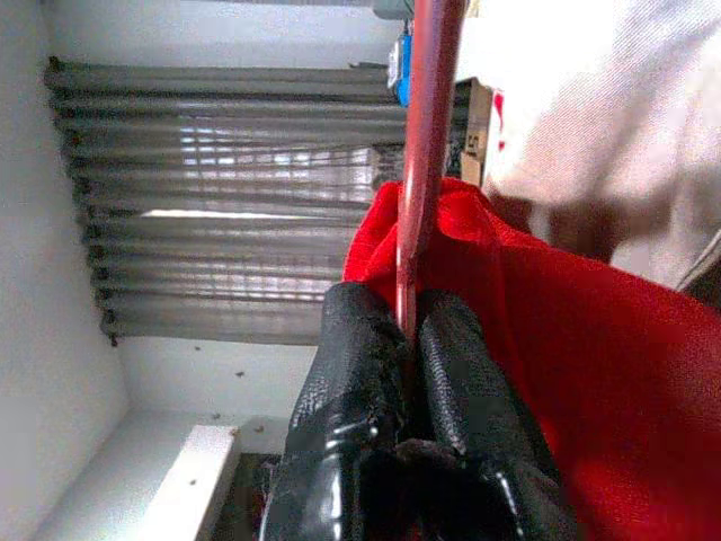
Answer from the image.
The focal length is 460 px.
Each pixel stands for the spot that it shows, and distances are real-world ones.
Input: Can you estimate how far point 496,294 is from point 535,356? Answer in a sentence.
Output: distance from point 535,356 to point 496,294 is roughly 16 mm
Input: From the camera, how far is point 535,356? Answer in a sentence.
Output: The camera sees point 535,356 at a depth of 102 mm.
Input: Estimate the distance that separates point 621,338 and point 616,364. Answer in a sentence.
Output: The straight-line distance between point 621,338 and point 616,364 is 7 mm.
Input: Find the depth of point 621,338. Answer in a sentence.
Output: The distance from the camera to point 621,338 is 102 mm.
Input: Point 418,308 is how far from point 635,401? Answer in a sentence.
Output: As the crow flies, point 635,401 to point 418,308 is 52 mm.
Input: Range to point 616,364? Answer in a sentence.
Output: The picture puts point 616,364 at a depth of 99 mm.
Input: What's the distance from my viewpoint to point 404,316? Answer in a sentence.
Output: In camera coordinates, point 404,316 has a depth of 80 mm.
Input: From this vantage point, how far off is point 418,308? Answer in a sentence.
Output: From the look of it, point 418,308 is 83 mm from the camera.
